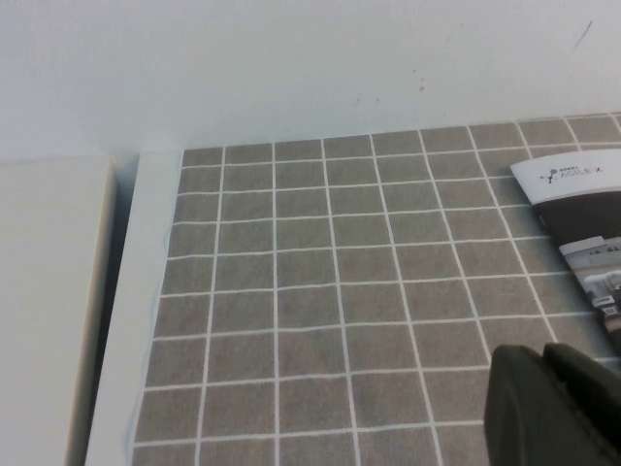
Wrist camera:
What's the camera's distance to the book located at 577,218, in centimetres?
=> 52.0
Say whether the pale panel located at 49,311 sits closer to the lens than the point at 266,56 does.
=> Yes.
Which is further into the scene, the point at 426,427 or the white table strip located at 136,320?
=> white table strip located at 136,320
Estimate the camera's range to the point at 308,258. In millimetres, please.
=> 518
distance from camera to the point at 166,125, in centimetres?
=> 61.5
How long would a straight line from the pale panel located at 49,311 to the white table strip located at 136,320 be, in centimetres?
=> 7.5
